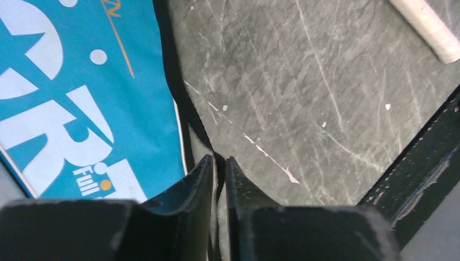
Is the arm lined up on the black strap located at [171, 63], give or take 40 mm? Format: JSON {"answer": false}
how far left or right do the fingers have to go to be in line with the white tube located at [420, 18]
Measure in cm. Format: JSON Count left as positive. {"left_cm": -25.9}
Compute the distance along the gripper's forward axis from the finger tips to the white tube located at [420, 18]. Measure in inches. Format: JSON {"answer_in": 9.2}
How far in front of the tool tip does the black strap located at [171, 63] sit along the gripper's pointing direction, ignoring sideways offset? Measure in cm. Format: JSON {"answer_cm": 15.2}
